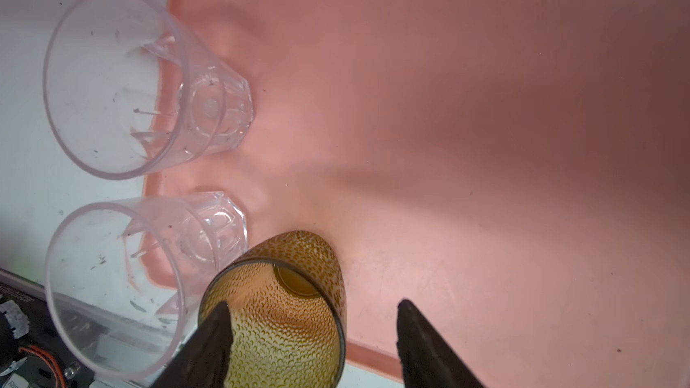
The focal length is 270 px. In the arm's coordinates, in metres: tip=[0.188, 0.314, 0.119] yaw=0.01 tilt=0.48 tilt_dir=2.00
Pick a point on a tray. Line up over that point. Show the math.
Tray: at (481, 77)
Spot straight below the gripper: (344, 231)
Offset right in the picture ≈ 0.087 m
Offset up in the picture ≈ 0.099 m
Picture right, in the arm's axes = (cos(yaw), sin(yaw)) = (cos(0.01), sin(0.01)) = (1.000, 0.010)
Picture up, in the arm's axes = (-sin(yaw), cos(yaw)) = (-0.010, 1.000)
Move = offset right * picture right + offset up * picture up = 0.087 * (1.000, 0.010) + 0.099 * (-0.010, 1.000) = (0.086, 0.100) m
New position = tip + move = (0.188, 0.314) + (0.086, 0.100) = (0.274, 0.414) m
Length of the move = sqrt(0.086^2 + 0.100^2) = 0.132 m
Already lined up (within 0.02 m)? 0.132 >= 0.02, so no
